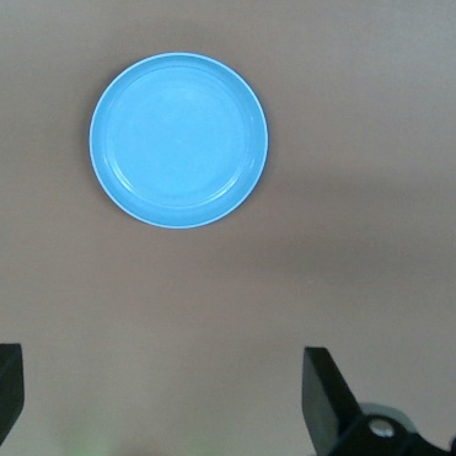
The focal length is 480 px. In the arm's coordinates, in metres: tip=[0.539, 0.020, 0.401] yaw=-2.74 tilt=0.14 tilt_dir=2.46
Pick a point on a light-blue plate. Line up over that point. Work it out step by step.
Light-blue plate: at (177, 134)
Spot straight below the gripper: (163, 153)
Gap right in the image ~ 0.017 m
Gap up in the image ~ 0.022 m
Image right, in the arm's axes = (cos(yaw), sin(yaw)) = (cos(-2.74), sin(-2.74)) = (-0.920, -0.391)
Image up, in the arm's axes = (-sin(yaw), cos(yaw)) = (0.391, -0.920)
Move = gap right * image right + gap up * image up = 0.017 * (-0.920, -0.391) + 0.022 * (0.391, -0.920) = (-0.007, -0.027) m
New position = tip + move = (0.539, 0.020) + (-0.007, -0.027) = (0.532, -0.007) m
Distance to move = sqrt((-0.007)**2 + (-0.027)**2) = 0.028 m
Lined up before moving (within 0.02 m)? 0.028 >= 0.02, so no
